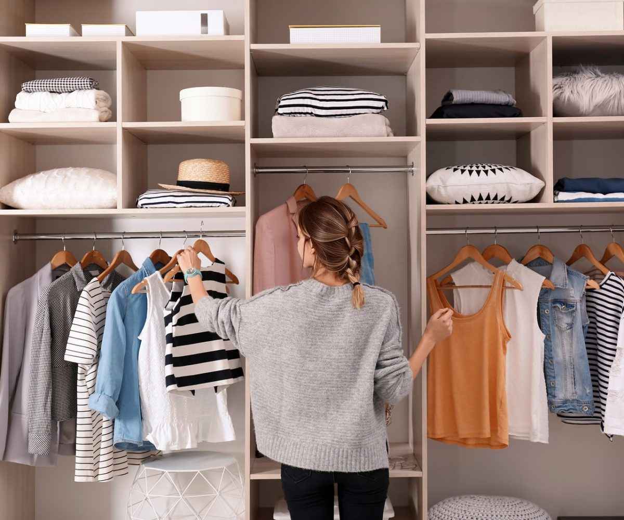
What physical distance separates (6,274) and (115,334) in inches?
23.8

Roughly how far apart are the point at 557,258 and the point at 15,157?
239cm

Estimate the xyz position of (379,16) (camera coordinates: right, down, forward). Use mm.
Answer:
(312, -1130, 2744)

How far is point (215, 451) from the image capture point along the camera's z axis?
107 inches

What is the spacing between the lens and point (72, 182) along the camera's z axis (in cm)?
237

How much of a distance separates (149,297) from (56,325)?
411 millimetres

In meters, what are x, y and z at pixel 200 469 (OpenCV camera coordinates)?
(-0.46, 0.87, 2.46)

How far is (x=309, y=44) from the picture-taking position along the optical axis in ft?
7.55

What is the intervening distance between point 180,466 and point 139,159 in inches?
52.2

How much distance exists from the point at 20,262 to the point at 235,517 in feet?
4.86

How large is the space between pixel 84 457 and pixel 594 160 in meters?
2.54

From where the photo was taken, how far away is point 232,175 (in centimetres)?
273

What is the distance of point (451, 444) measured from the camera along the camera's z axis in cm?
268

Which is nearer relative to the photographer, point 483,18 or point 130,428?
point 130,428

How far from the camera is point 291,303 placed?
5.46ft

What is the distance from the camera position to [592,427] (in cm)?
272

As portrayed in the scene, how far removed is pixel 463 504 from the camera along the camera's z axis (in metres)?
2.45

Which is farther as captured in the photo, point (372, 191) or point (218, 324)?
point (372, 191)

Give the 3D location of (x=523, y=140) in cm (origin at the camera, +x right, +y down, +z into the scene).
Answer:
(94, -53, 262)

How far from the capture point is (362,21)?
108 inches

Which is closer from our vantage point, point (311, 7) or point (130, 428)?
point (130, 428)

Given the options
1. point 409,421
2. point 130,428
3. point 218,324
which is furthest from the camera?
point 409,421

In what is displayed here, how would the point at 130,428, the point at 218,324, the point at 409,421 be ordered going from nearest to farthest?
the point at 218,324 → the point at 130,428 → the point at 409,421
